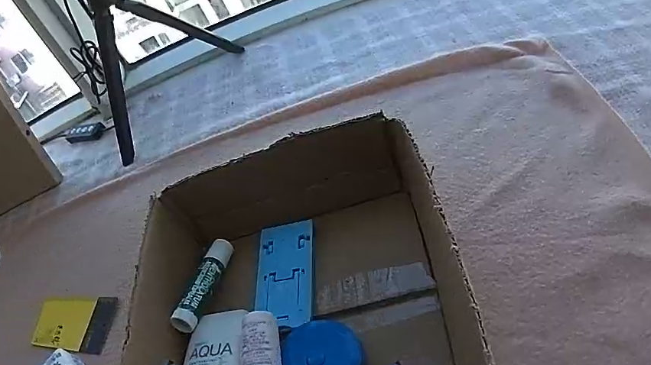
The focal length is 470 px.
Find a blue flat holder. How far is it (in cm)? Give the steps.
Location: (284, 280)
Endpoints: (256, 272), (314, 275)
Span in pixels = √((314 − 256)² + (275 − 272)²) = 58 px
Actual span ≈ 3.8 cm
Depth = focal length × actual span / span in pixels = 470 × 3.8 / 58 = 30.8 cm
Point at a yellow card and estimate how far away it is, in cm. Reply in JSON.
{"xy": [76, 324], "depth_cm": 36.2}
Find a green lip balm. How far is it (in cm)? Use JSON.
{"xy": [201, 282], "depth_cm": 29.4}
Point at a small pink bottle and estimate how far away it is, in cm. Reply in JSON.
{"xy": [262, 360], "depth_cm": 23.9}
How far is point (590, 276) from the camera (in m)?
0.22
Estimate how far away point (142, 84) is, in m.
0.58
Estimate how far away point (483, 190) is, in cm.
28.7
